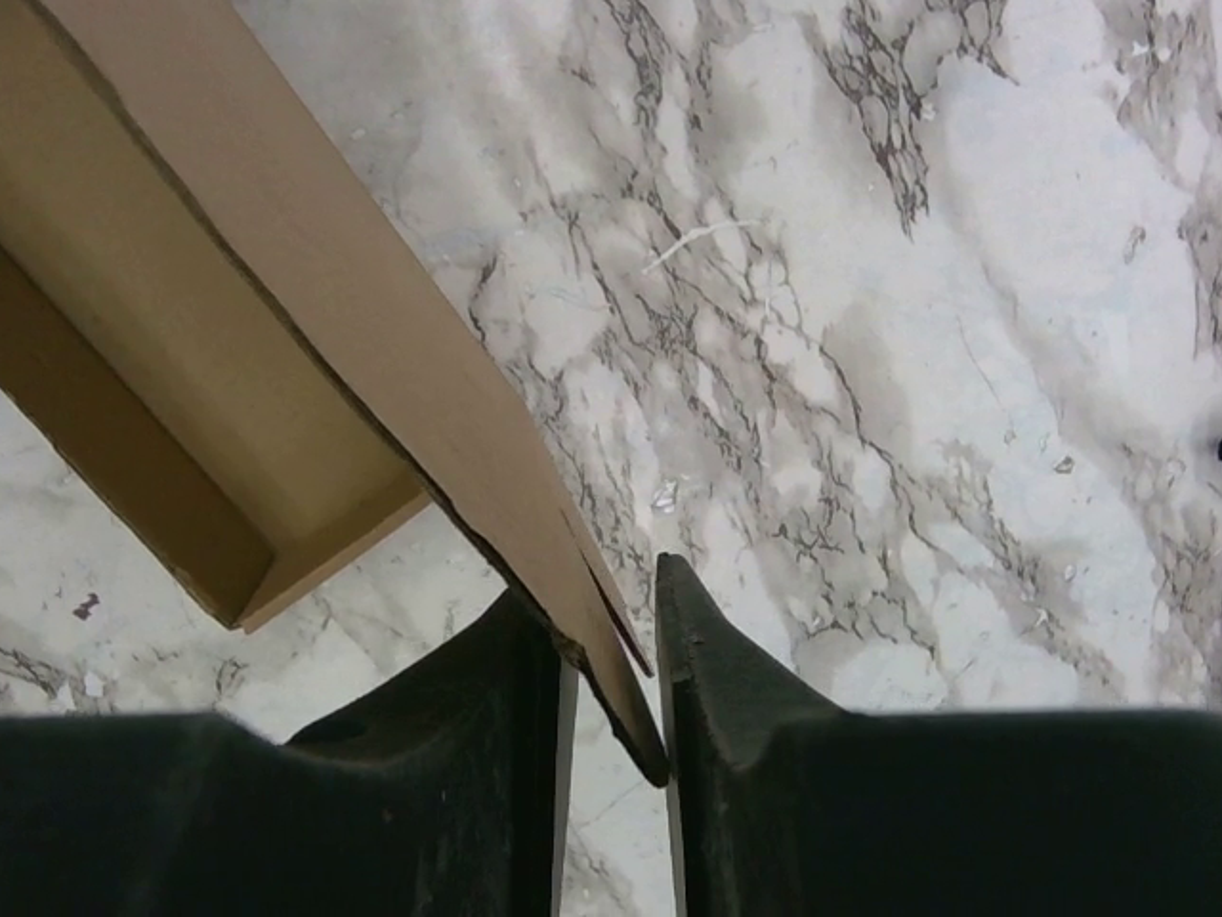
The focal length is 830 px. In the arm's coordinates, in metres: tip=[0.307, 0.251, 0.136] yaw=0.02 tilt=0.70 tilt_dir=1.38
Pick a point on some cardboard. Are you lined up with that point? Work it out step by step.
Cardboard: at (96, 190)
Where the gripper would land if it went straight down: (564, 452)
Offset right in the image ≈ -0.126 m
Offset up in the image ≈ 0.080 m
Image right, in the arm's axes = (cos(yaw), sin(yaw)) = (cos(0.02), sin(0.02)) = (1.000, 0.020)
Image up, in the arm's axes = (-sin(yaw), cos(yaw)) = (-0.020, 1.000)
Move = offset right · image right + offset up · image up = -0.126 · (1.000, 0.020) + 0.080 · (-0.020, 1.000) = (-0.128, 0.077) m
Goal = tip + move = (0.307, 0.251) + (-0.128, 0.077) = (0.179, 0.328) m
Distance to move = √((-0.128)² + 0.077²) = 0.149 m
Lined up (within 0.02 m)? 0.149 ≥ 0.02, so no
